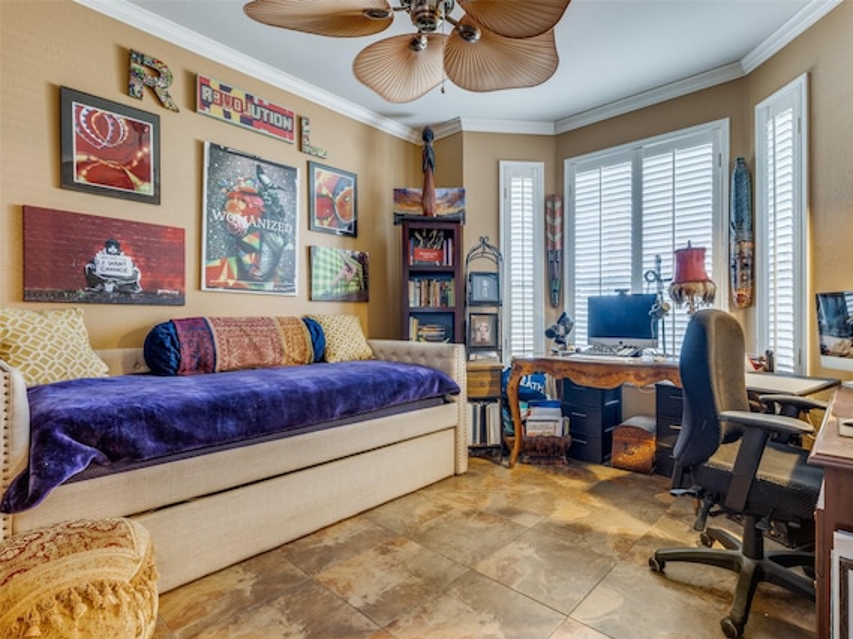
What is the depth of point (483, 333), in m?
3.891
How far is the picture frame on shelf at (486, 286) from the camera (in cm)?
392.4
